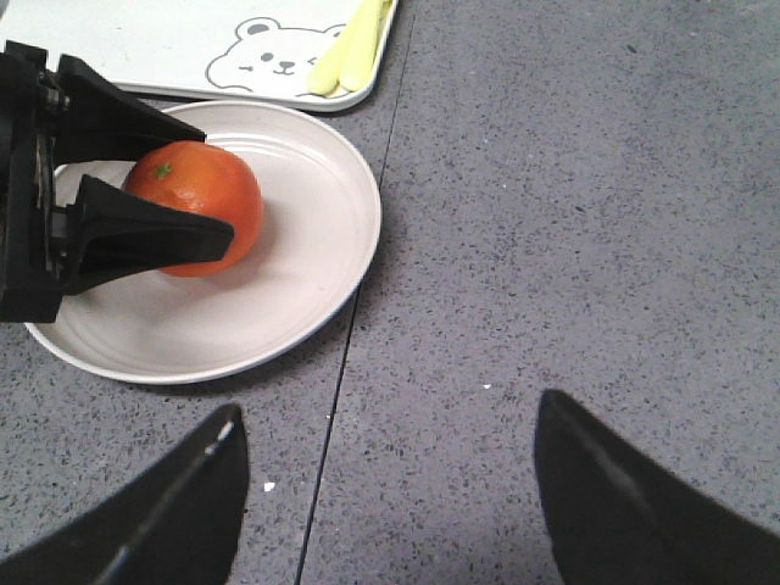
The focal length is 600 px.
To get the orange near x=188, y=176 sharp after focusing on the bear drawing near x=269, y=61, would the focus have to move closer in?
A. no
B. yes
Answer: B. yes
To slide the plate near x=148, y=328 toward the centre of the photo, which side of it should I push, right or left?
A. left
B. right
Answer: A. left
